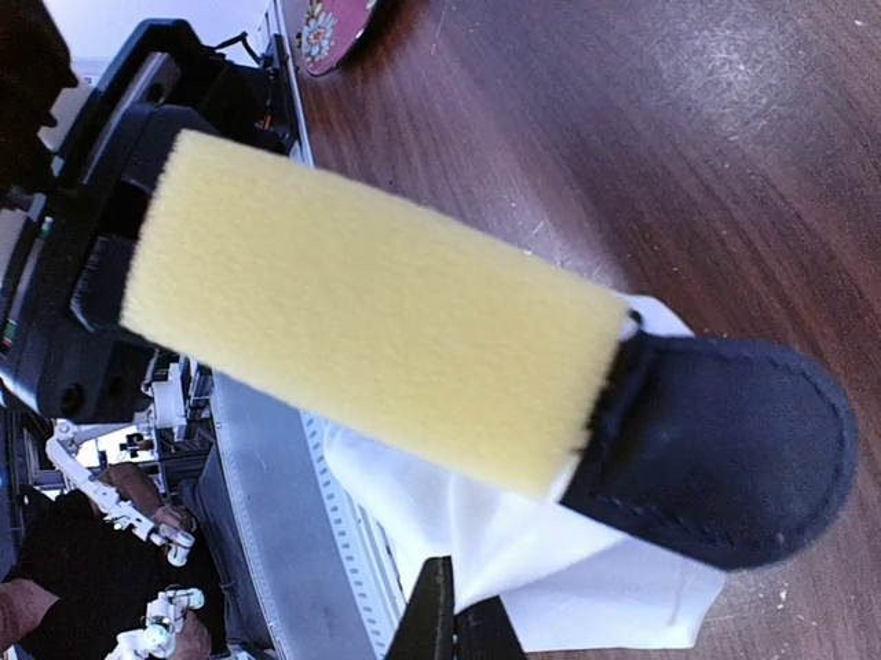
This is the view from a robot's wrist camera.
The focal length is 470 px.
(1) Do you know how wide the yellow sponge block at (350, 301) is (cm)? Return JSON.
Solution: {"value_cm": 3.0}
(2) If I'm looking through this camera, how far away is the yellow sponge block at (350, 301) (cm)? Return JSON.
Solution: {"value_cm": 5.8}
